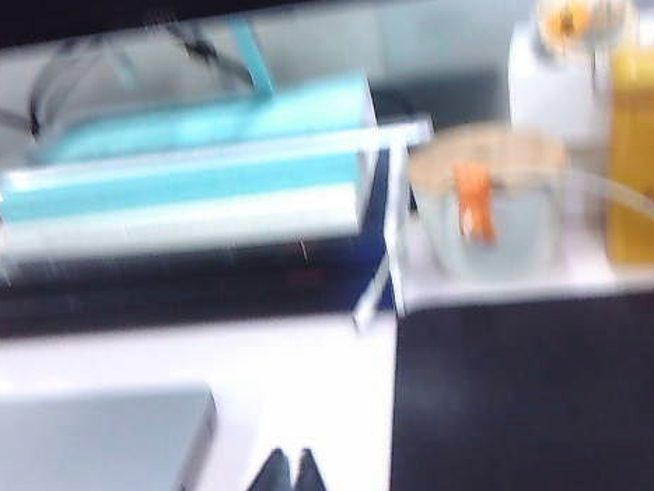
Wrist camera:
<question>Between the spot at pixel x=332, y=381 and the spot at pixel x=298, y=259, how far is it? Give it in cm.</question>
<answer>I'd say 8.6 cm.</answer>
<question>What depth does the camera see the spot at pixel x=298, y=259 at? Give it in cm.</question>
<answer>I'd estimate 41.1 cm.</answer>
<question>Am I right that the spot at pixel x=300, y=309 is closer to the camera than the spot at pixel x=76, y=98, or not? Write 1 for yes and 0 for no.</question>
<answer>1</answer>
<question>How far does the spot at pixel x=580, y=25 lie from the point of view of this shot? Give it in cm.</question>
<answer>It's roughly 40.1 cm from the lens.</answer>
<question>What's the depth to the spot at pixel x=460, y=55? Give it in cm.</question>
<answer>I'd say 58.2 cm.</answer>
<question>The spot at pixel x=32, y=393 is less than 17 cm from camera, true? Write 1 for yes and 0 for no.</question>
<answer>0</answer>
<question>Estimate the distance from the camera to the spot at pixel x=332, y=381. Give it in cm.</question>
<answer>It's about 36.1 cm away.</answer>
